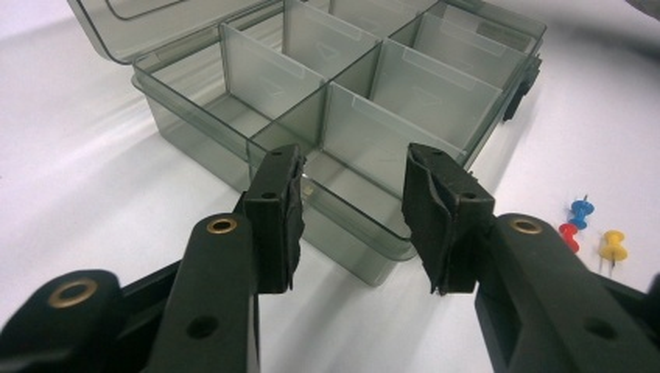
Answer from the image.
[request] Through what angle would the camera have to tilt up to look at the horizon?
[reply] 51°
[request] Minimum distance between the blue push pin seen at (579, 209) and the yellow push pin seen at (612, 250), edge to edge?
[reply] 9 mm
